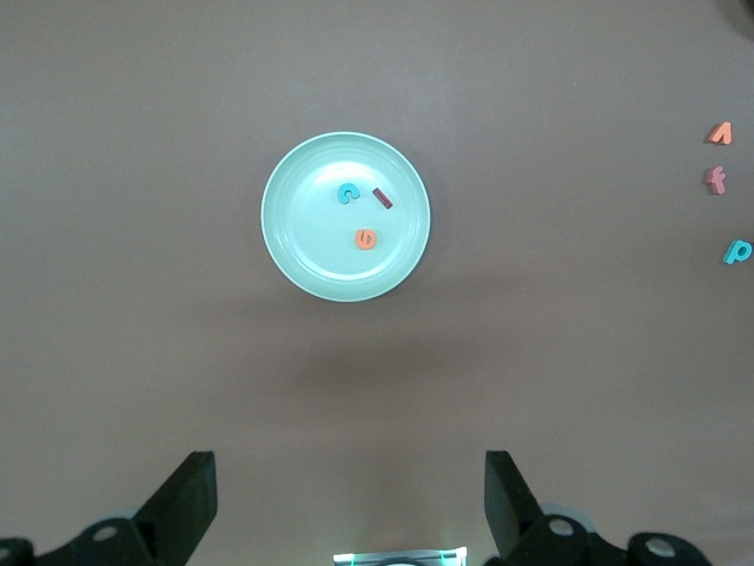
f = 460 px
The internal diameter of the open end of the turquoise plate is 18.5 centimetres.
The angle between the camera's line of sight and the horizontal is 78°.
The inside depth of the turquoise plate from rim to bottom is 1.6 centimetres.
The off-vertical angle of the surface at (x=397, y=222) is 85°.
